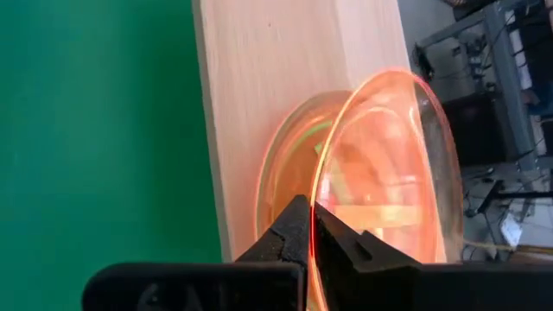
i need the depth for pixel (498, 129) Approximately 192.5 centimeters.
Of pixel (160, 25) and the top plate at (389, 164), which one is farther from the camera? Pixel (160, 25), I'd say.
distance camera pixel (483, 232) I'd estimate 247.7 centimeters.
Give an estimate of the distance between pixel (160, 25) and the top plate at (389, 164). About 24.4 centimeters.
